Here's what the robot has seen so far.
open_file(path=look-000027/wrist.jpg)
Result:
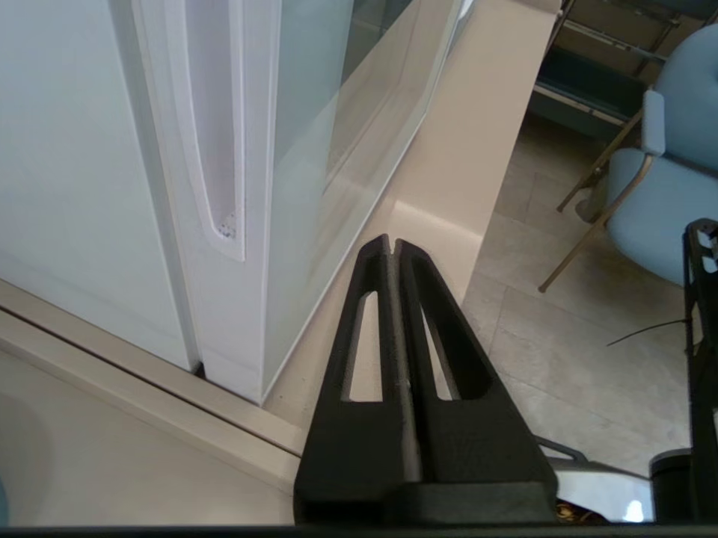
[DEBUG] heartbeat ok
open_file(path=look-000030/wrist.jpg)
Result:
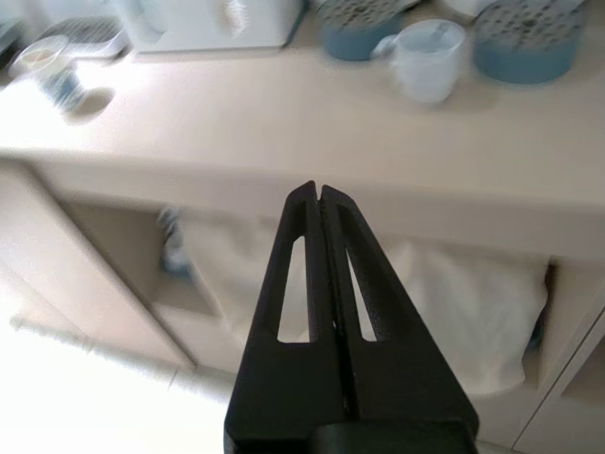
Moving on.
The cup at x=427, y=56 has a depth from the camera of 0.5 m.
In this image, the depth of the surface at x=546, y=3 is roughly 0.6 m.
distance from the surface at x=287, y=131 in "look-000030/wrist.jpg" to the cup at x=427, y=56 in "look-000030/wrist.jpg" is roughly 0.2 m
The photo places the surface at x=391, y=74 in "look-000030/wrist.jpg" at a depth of 0.6 m.
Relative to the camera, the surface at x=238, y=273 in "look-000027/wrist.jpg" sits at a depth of 0.2 m.
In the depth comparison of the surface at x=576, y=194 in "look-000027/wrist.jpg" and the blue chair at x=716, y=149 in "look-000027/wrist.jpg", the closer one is the blue chair at x=716, y=149 in "look-000027/wrist.jpg".
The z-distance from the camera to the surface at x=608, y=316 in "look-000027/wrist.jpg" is 1.7 m.
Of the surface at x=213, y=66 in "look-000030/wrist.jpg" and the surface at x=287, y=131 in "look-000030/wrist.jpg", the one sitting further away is the surface at x=213, y=66 in "look-000030/wrist.jpg".
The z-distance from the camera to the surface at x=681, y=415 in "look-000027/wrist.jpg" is 1.6 m.
